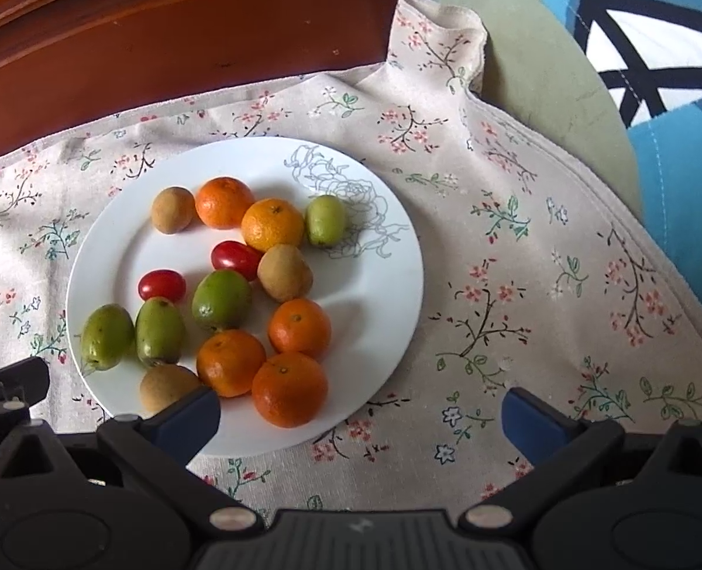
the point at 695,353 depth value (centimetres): 13.6
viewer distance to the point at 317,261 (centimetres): 24.4
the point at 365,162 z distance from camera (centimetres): 29.2
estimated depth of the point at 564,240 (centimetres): 21.2
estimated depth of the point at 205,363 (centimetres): 18.5
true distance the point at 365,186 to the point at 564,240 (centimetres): 12.1
